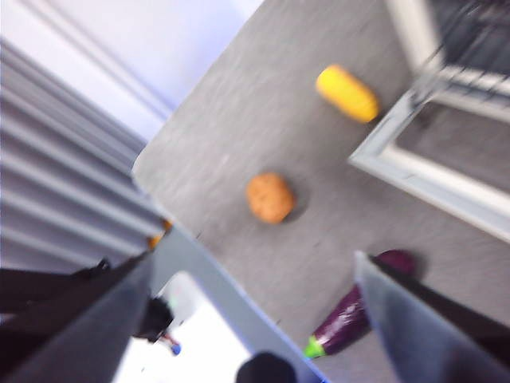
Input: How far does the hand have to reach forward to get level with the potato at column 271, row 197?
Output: About 0.359 m.
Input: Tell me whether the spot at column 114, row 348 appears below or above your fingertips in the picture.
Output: Below.
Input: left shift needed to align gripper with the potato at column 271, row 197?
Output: No.
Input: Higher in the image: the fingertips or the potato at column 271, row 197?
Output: The potato at column 271, row 197.
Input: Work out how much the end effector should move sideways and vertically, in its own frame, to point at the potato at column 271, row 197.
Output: Right: 0.015 m, down: 0.123 m.
